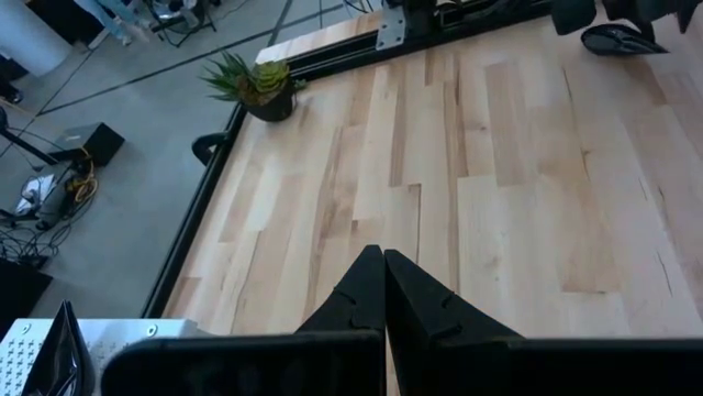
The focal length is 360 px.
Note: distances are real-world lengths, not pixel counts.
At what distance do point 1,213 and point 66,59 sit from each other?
3.411 m

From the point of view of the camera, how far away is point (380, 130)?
0.524m

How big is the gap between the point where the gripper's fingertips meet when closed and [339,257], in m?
0.323

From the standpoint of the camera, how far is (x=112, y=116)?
11.072 ft

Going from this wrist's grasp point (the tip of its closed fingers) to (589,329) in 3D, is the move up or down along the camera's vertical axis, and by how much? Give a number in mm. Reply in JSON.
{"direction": "down", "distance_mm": 87}

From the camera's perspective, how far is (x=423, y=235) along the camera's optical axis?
39.9 centimetres

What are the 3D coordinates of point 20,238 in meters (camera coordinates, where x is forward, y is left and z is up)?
(2.572, 2.443, -0.269)

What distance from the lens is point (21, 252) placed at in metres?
2.391

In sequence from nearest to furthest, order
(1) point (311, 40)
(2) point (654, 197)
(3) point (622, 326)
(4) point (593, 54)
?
1. (3) point (622, 326)
2. (2) point (654, 197)
3. (4) point (593, 54)
4. (1) point (311, 40)

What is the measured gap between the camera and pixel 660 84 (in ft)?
1.272

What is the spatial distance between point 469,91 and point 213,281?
0.441 meters

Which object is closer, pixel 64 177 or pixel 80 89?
pixel 64 177

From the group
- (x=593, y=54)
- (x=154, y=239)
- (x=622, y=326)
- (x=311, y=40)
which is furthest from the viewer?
(x=154, y=239)

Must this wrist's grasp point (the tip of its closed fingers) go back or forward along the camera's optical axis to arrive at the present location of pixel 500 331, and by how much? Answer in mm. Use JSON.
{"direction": "back", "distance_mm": 48}

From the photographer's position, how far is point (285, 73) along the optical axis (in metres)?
0.607

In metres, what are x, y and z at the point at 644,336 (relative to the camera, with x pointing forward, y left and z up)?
(0.274, -0.226, -0.105)

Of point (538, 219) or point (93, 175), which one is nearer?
point (538, 219)

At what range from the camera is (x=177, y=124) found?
2779 millimetres

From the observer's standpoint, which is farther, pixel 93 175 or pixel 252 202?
pixel 93 175

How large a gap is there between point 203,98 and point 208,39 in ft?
3.571

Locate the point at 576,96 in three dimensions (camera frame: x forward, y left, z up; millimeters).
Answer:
(422, -265, 126)

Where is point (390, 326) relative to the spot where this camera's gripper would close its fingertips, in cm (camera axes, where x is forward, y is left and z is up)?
(-2.1, 0.1, -1.2)

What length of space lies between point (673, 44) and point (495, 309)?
1.242 ft

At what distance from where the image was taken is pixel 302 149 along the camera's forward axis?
571 mm

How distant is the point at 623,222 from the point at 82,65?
19.651ft

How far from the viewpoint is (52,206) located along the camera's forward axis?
2607 millimetres

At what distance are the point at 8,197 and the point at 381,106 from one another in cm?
369.6
